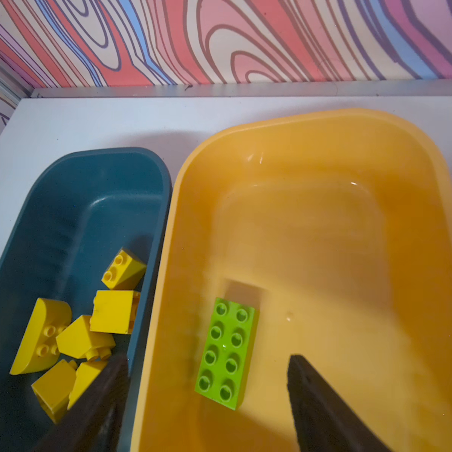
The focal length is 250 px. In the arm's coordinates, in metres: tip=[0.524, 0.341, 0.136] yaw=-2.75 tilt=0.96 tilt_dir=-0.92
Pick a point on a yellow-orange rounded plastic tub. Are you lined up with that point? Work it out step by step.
Yellow-orange rounded plastic tub: pixel (314, 229)
Where the gripper would land if lowered vertically: (250, 361)
Gap right in the image ≈ 0.060 m
Gap up in the image ≈ 0.090 m
Image right, in the arm's axes = (cos(yaw), sin(yaw)) = (cos(-2.75), sin(-2.75)) = (-0.924, -0.382)
Image up, in the arm's axes = (-sin(yaw), cos(yaw)) = (0.382, -0.924)
Move = gap right × image right + gap up × image up = 0.060 × (-0.924, -0.382) + 0.090 × (0.382, -0.924) = (-0.021, -0.106) m
Goal = tip + move = (0.524, 0.341) + (-0.021, -0.106) = (0.503, 0.235) m
Distance to move = √((-0.021)² + (-0.106)²) = 0.108 m
Lined up (within 0.02 m)? 0.108 ≥ 0.02, so no
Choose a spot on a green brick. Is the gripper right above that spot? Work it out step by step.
Green brick: pixel (229, 339)
Where the gripper would land if lowered vertically: (250, 361)
Gap right in the image ≈ -0.012 m
Gap up in the image ≈ 0.014 m
Image right, in the arm's axes = (cos(yaw), sin(yaw)) = (cos(-2.75), sin(-2.75)) = (-0.924, -0.382)
Image up, in the arm's axes = (-sin(yaw), cos(yaw)) = (0.382, -0.924)
Move = gap right × image right + gap up × image up = -0.012 × (-0.924, -0.382) + 0.014 × (0.382, -0.924) = (0.016, -0.008) m
Goal = tip + move = (0.524, 0.341) + (0.016, -0.008) = (0.540, 0.333) m
Distance to move = √(0.016² + (-0.008)²) = 0.018 m
Lined up (within 0.02 m)? 0.018 < 0.02, so yes
